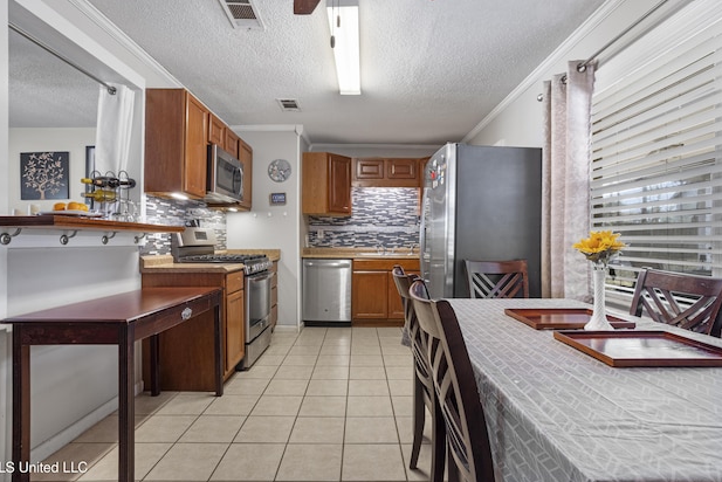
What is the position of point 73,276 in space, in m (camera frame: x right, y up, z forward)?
(-1.56, -0.19, 2.02)

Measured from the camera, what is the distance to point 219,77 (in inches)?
123

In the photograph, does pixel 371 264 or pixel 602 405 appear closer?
pixel 602 405

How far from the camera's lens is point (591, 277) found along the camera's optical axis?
2243 millimetres

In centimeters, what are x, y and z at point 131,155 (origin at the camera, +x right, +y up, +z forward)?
(-163, 61, 264)

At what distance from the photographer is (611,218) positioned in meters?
2.27

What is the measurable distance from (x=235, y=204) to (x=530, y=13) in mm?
3088

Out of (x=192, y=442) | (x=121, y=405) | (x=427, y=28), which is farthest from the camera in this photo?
(x=427, y=28)

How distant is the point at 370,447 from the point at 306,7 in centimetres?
215

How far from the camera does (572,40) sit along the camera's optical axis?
8.09 feet

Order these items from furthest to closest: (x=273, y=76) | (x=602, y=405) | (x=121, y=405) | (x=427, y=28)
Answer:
(x=273, y=76), (x=427, y=28), (x=121, y=405), (x=602, y=405)

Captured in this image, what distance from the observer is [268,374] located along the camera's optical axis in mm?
3023

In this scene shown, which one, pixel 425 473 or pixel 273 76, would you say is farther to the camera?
pixel 273 76

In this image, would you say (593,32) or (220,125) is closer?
(593,32)

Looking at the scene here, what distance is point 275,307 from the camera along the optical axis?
168 inches

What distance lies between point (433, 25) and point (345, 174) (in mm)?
2796

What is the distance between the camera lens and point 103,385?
2.31 m

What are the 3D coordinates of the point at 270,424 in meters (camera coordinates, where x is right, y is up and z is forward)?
(-0.53, -1.08, 2.21)

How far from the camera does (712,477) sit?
52 centimetres

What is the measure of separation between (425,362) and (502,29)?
7.14 ft

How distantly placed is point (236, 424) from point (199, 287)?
0.98m

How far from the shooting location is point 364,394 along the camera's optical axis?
262 centimetres

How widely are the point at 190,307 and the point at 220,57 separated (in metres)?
1.85
